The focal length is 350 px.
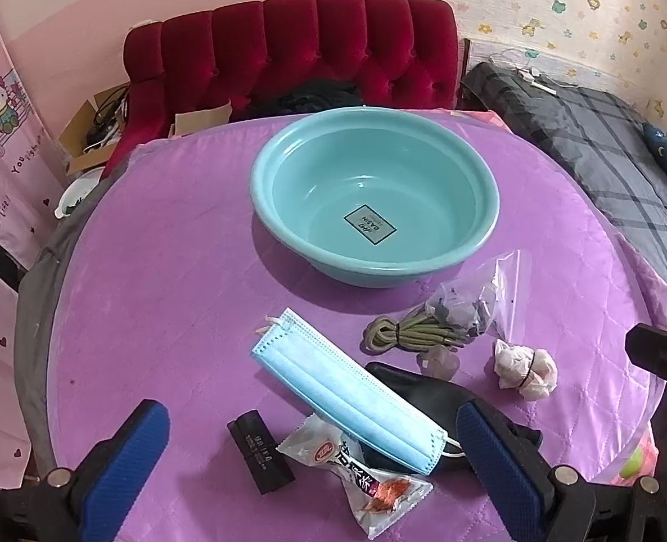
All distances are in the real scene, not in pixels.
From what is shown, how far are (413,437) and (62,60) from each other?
1.709 m

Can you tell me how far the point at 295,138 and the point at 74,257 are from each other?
1.180 feet

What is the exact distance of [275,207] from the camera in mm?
376

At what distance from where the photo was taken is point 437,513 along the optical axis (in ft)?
0.829

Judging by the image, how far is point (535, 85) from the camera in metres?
1.158

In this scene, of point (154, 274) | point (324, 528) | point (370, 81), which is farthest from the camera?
point (370, 81)

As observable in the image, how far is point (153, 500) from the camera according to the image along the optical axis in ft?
0.818

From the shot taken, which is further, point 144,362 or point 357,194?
point 357,194

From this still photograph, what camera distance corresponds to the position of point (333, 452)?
0.828 ft

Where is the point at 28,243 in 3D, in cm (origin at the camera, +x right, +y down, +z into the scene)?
(-118.3, -14.6, 96.0)

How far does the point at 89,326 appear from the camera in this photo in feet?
1.145

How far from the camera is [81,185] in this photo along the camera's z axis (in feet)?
3.169

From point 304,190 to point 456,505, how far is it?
15.89 inches

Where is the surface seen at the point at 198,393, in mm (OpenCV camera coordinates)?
(-137, 124, 316)

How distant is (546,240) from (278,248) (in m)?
0.370

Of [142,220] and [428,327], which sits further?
[142,220]

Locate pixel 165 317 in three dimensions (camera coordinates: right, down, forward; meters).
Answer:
(-0.193, 0.051, 0.362)

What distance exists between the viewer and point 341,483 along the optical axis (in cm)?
27.2

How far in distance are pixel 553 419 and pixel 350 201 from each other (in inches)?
14.52

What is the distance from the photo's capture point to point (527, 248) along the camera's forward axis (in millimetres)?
414

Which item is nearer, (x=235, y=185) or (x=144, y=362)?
(x=144, y=362)

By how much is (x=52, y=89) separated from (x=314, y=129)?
146.4 cm

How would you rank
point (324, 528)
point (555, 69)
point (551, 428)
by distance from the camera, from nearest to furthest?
1. point (324, 528)
2. point (551, 428)
3. point (555, 69)
